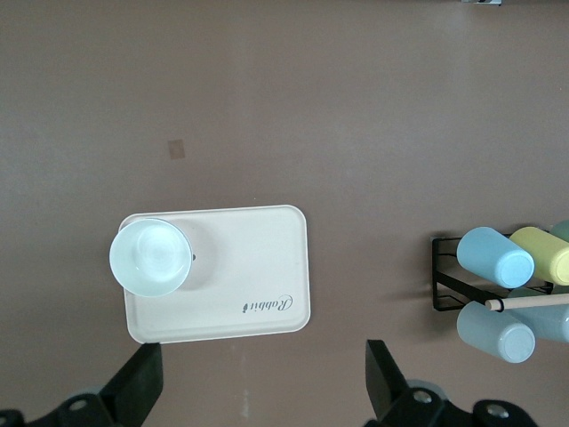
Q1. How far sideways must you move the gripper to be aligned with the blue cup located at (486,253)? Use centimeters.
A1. 29.6 centimeters to the right

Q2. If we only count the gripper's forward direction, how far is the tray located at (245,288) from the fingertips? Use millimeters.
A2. 420 millimeters

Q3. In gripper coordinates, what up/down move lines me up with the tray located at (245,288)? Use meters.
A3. 0.097 meters down

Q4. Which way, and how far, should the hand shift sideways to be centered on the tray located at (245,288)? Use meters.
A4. 0.062 meters to the left

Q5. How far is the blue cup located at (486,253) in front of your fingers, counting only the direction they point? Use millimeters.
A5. 327 millimeters

